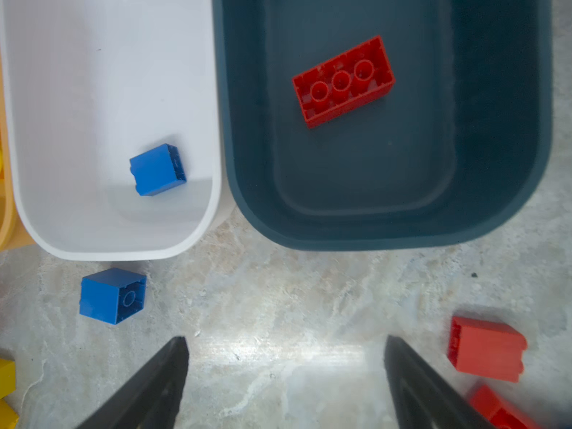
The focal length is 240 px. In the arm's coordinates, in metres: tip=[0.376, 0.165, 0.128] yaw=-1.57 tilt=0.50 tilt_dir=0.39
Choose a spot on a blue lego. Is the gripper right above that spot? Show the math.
Blue lego: at (112, 295)
Spot straight below the gripper: (310, 274)
Gap right in the image ≈ -0.165 m
Gap up in the image ≈ -0.017 m
Image right, in the arm's axes = (cos(yaw), sin(yaw)) = (cos(-1.57), sin(-1.57)) = (0.001, -1.000)
Image up, in the arm's axes = (-sin(yaw), cos(yaw)) = (1.000, 0.001)
Move = gap right × image right + gap up × image up = -0.165 × (0.001, -1.000) + (-0.017) × (1.000, 0.001) = (-0.017, 0.165) m
New position = tip + move = (0.376, 0.165) + (-0.017, 0.165) = (0.359, 0.330) m
Distance to move = √((-0.017)² + 0.165²) = 0.166 m
Lined up (within 0.02 m)? 0.166 ≥ 0.02, so no
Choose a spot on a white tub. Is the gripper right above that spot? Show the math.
White tub: at (110, 60)
Spot straight below the gripper: (310, 274)
Gap right in the image ≈ -0.188 m
Gap up in the image ≈ 0.183 m
Image right, in the arm's axes = (cos(yaw), sin(yaw)) = (cos(-1.57), sin(-1.57)) = (0.001, -1.000)
Image up, in the arm's axes = (-sin(yaw), cos(yaw)) = (1.000, 0.001)
Move = gap right × image right + gap up × image up = -0.188 × (0.001, -1.000) + 0.183 × (1.000, 0.001) = (0.183, 0.188) m
New position = tip + move = (0.376, 0.165) + (0.183, 0.188) = (0.559, 0.353) m
Distance to move = √(0.183² + 0.188²) = 0.262 m
Lined up (within 0.02 m)? 0.262 ≥ 0.02, so no
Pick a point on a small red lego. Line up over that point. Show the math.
Small red lego: at (503, 409)
Spot straight below the gripper: (310, 274)
Gap right in the image ≈ 0.132 m
Gap up in the image ≈ -0.074 m
Image right, in the arm's axes = (cos(yaw), sin(yaw)) = (cos(-1.57), sin(-1.57)) = (0.001, -1.000)
Image up, in the arm's axes = (-sin(yaw), cos(yaw)) = (1.000, 0.001)
Move = gap right × image right + gap up × image up = 0.132 × (0.001, -1.000) + (-0.074) × (1.000, 0.001) = (-0.074, -0.132) m
New position = tip + move = (0.376, 0.165) + (-0.074, -0.132) = (0.302, 0.033) m
Distance to move = √((-0.074)² + (-0.132)²) = 0.151 m
Lined up before the move (within 0.02 m)? 0.151 ≥ 0.02, so no
